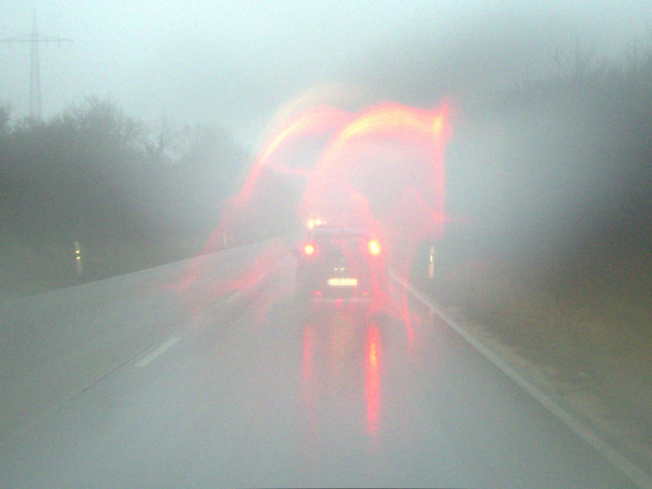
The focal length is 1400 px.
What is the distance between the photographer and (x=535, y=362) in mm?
15805

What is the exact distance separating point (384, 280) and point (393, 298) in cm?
35

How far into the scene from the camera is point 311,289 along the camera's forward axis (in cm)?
2396

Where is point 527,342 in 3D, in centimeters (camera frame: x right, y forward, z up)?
(258, 1784, -125)

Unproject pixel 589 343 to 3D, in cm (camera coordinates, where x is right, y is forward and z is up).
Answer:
(340, 1799, -128)

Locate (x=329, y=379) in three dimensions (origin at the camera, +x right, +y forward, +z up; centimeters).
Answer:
(5, 2411, -231)

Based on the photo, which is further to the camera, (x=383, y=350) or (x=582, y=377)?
(x=383, y=350)

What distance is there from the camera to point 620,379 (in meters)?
13.4

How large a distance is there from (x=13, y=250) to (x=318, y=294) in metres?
20.2

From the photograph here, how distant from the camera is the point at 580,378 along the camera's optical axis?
14.0 metres

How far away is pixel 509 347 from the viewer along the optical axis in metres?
18.0

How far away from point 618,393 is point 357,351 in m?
11.6

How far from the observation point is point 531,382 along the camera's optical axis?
45.5 feet

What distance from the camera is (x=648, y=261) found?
1178 inches

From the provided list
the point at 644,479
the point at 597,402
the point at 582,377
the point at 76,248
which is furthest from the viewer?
the point at 76,248

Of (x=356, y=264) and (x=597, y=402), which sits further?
(x=356, y=264)

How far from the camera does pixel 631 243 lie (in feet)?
109

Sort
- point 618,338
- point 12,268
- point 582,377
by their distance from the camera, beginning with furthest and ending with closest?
point 12,268 > point 618,338 > point 582,377

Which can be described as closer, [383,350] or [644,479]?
[644,479]

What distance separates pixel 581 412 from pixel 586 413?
37 cm

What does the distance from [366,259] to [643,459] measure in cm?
1477

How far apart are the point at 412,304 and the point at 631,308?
8994 mm

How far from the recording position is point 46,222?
48719mm
